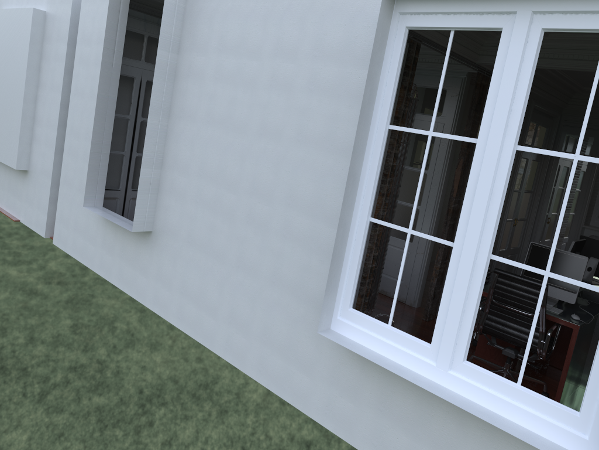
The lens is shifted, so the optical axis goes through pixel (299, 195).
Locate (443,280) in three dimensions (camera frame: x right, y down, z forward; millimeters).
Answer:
(1606, 942, 5794)

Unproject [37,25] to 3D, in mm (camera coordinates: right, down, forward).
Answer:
(-3194, -2077, 6319)

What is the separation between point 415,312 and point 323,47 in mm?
3653

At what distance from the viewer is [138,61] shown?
602 cm

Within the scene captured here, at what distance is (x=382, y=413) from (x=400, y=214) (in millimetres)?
3486

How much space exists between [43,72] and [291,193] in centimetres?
441

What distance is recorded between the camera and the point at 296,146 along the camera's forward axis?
358 cm

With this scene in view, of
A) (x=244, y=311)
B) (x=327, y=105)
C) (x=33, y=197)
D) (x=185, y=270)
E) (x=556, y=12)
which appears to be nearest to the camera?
(x=556, y=12)

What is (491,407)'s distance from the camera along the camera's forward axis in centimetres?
252

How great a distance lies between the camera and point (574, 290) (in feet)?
14.4

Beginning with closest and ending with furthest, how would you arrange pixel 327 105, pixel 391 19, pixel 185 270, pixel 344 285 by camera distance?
1. pixel 391 19
2. pixel 344 285
3. pixel 327 105
4. pixel 185 270

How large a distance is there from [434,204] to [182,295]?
10.2 feet

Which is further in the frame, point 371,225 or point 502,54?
point 371,225

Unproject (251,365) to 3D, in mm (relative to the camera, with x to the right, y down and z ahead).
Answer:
(-353, 1251, 3833)

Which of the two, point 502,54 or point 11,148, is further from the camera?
point 11,148

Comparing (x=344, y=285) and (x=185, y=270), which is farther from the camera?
(x=185, y=270)

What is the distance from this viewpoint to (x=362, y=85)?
3.22m

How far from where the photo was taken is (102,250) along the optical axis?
534 centimetres

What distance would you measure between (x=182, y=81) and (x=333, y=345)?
257 cm

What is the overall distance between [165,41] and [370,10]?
1991mm

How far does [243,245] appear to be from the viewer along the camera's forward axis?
3.92 meters

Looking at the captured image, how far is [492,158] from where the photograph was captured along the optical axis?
2538 mm

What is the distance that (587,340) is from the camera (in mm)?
4394
